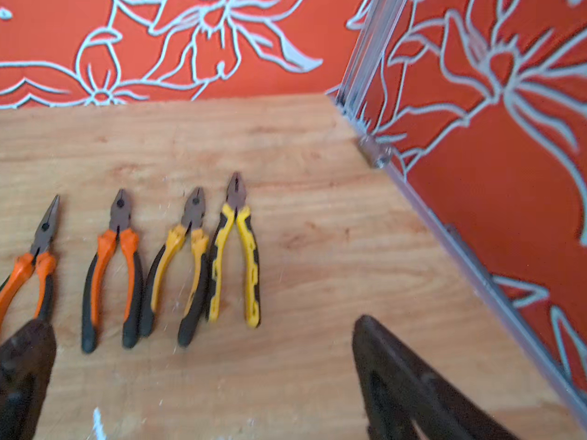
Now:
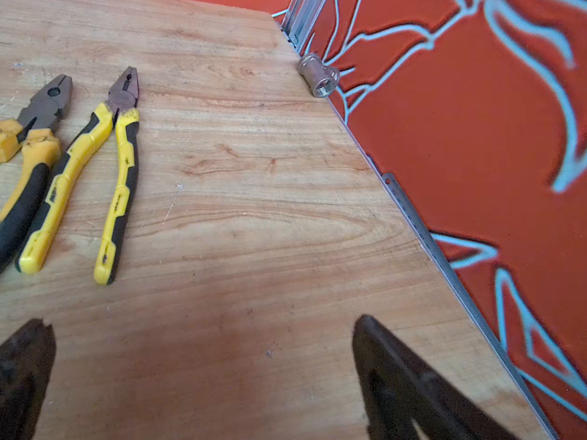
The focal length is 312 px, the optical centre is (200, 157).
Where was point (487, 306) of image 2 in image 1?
[549, 339]
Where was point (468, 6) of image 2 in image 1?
[491, 96]
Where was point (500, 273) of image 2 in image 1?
[554, 311]
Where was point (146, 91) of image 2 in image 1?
[247, 185]
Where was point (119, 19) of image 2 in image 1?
[216, 128]
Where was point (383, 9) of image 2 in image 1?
[423, 90]
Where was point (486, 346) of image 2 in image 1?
[533, 369]
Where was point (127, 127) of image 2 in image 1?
[245, 221]
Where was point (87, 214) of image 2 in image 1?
[232, 282]
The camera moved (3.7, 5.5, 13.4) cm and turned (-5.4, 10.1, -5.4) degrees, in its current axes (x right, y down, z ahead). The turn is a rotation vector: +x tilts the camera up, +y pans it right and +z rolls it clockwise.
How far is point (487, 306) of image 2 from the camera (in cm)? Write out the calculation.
In image 1: (549, 339)
Lens distortion: small, but non-square pixels can throw off triangulation
Estimated depth: about 27.4 cm
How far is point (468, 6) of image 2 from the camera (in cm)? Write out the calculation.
In image 1: (491, 96)
Lens distortion: small, but non-square pixels can throw off triangulation
Estimated depth: about 29.1 cm
